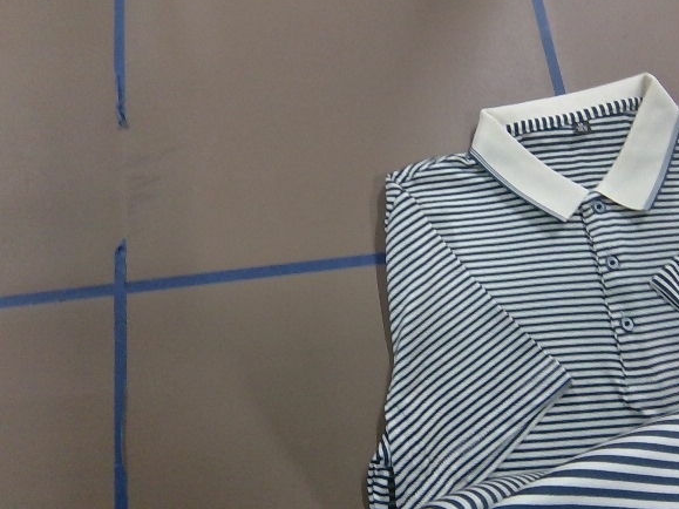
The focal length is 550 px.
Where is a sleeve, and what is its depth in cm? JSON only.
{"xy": [475, 382], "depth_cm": 42.6}
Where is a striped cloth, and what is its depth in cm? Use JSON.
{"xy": [551, 324], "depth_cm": 43.9}
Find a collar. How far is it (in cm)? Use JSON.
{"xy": [631, 183], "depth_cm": 46.9}
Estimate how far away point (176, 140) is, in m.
0.48
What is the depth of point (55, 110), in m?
0.49
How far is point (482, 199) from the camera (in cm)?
46.8
